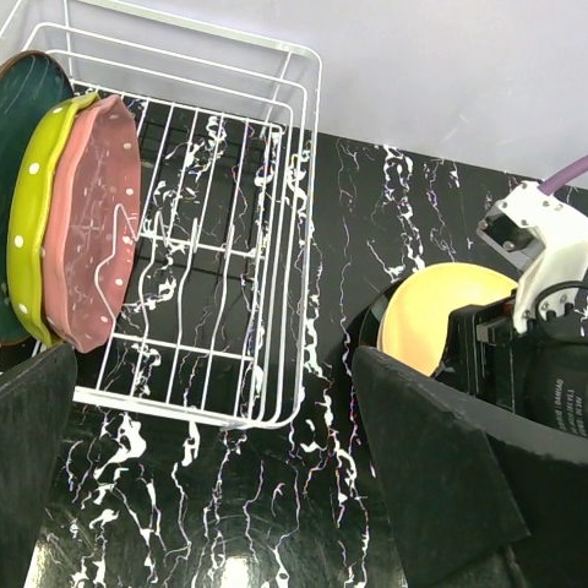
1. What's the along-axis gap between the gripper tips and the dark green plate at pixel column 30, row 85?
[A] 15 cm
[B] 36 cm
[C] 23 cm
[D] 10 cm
[C]
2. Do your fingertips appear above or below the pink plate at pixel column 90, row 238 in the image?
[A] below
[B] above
[A]
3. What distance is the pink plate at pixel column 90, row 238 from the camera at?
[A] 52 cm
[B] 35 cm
[B]
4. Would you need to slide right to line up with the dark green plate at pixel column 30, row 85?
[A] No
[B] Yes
[A]
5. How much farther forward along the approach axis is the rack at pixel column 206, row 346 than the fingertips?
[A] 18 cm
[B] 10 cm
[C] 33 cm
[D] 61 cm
[A]
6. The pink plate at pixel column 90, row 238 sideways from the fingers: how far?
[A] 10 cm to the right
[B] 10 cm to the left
[B]
